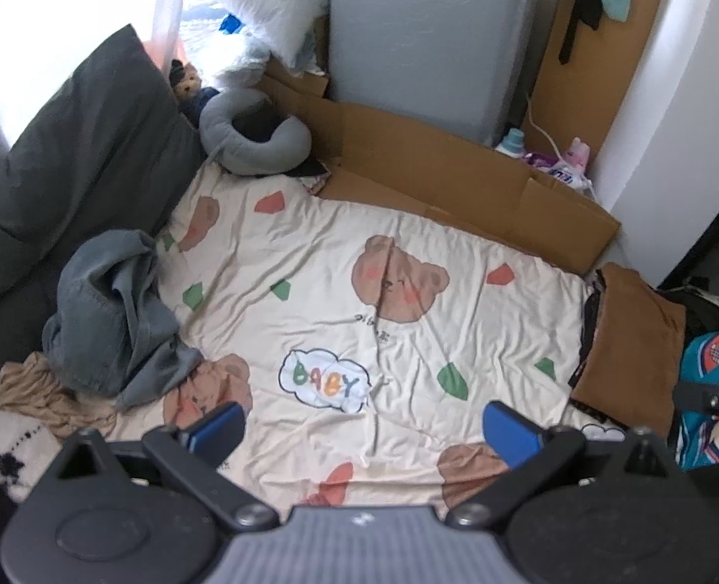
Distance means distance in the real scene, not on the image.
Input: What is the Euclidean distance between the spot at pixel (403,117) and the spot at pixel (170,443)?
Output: 85.4 cm.
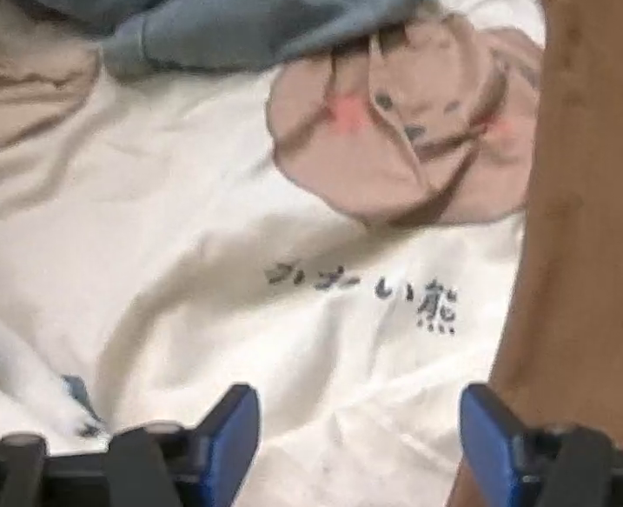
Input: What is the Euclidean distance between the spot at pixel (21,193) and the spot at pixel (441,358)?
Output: 22.6 cm.
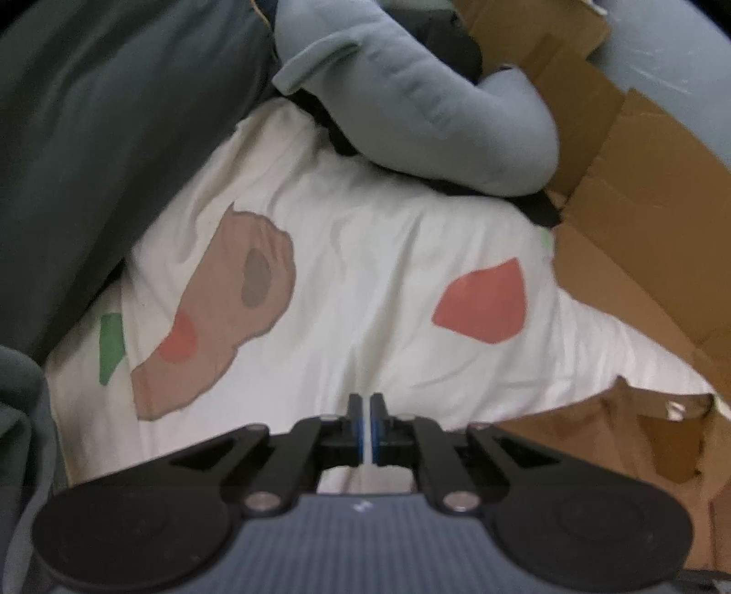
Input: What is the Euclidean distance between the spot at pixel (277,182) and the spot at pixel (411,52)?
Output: 12.4 cm.
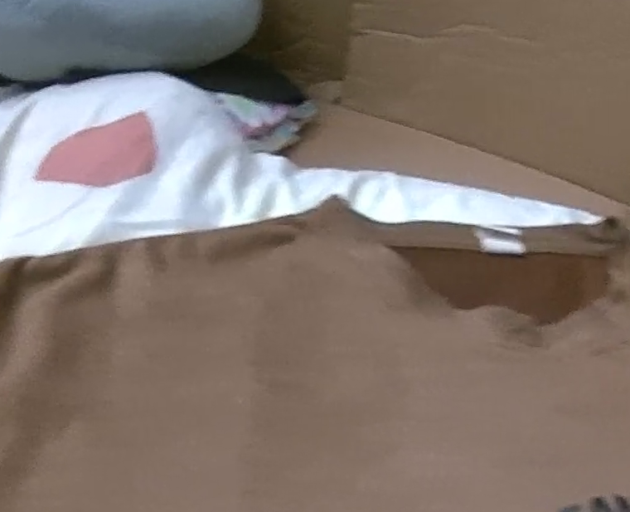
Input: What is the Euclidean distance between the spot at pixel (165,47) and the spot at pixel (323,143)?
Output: 15.9 cm.
